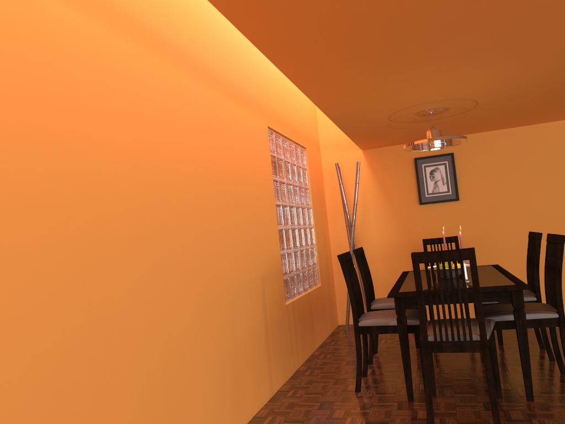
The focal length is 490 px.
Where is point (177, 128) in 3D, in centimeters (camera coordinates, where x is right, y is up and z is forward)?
(-46, 37, 216)

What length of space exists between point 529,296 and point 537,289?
65 mm

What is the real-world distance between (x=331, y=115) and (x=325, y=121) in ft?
5.67

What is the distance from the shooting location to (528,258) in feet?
11.0

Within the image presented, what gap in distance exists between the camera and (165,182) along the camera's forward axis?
2.01m

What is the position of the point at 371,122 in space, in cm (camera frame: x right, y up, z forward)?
(66, 67, 363)

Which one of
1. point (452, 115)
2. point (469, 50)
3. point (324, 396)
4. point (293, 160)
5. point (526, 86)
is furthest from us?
point (293, 160)

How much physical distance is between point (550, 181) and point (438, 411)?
2.83 m

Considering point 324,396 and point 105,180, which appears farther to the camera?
point 324,396

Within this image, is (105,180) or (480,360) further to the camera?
(480,360)

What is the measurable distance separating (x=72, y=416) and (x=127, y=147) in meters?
0.91

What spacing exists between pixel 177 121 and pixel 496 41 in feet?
4.85

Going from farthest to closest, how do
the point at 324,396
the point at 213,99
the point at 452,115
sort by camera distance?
1. the point at 452,115
2. the point at 324,396
3. the point at 213,99

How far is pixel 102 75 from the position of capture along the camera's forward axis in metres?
1.69

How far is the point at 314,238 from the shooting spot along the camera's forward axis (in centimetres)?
439

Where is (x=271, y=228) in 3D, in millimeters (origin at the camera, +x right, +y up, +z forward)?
(-71, -112, 3245)

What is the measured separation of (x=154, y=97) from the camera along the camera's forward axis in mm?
2003

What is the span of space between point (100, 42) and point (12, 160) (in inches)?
24.5

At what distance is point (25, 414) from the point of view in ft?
4.04

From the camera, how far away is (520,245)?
444 cm

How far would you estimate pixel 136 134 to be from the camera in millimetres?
1849

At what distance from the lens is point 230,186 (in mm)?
2657
